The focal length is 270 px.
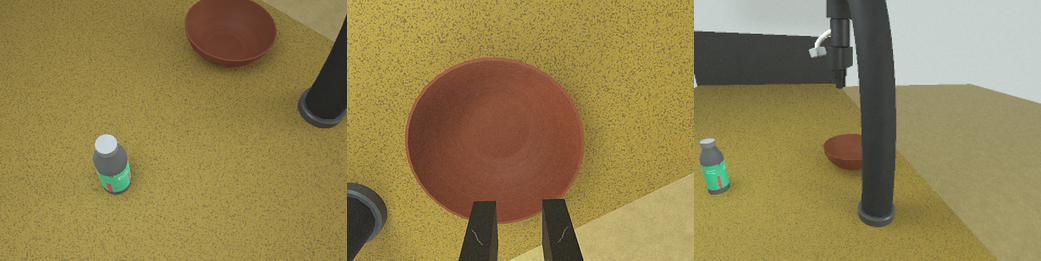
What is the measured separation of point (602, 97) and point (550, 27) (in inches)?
4.22

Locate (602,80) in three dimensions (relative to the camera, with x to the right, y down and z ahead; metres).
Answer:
(0.101, -0.061, 0.333)

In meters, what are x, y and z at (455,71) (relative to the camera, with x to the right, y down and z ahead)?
(-0.065, -0.059, 0.272)

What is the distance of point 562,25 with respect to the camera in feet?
1.021

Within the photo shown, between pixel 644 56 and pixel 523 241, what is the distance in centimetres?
30.6

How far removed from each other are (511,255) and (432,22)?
34.3cm

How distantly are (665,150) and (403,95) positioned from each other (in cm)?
35.0

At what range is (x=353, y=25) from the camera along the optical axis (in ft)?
1.001

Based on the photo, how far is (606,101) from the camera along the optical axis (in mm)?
341

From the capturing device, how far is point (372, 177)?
0.367 m

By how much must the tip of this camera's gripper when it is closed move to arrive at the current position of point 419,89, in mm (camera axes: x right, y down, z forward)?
(-124, -84, 229)

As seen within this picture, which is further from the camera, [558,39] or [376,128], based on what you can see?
[376,128]

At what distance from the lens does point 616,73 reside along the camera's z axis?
1.085 ft

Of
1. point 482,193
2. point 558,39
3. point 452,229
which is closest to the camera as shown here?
point 558,39

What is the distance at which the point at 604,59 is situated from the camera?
0.325 metres

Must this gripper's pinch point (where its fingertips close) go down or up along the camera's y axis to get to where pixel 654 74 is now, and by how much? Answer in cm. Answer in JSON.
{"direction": "up", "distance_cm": 10.2}

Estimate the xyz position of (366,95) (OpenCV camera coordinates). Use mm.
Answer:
(-189, -43, 331)

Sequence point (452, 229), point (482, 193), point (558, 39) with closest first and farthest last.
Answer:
point (558, 39)
point (482, 193)
point (452, 229)

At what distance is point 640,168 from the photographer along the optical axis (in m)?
0.373

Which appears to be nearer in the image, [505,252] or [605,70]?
[605,70]

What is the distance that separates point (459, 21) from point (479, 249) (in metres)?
0.286

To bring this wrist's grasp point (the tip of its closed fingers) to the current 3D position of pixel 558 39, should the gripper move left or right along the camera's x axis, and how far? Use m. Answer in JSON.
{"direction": "right", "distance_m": 0.045}

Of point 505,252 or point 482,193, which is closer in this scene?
point 482,193

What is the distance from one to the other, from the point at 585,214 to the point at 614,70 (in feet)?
0.684

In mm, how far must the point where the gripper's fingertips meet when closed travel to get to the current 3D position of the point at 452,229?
332

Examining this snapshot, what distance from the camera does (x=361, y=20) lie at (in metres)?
0.304

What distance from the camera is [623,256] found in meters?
1.285
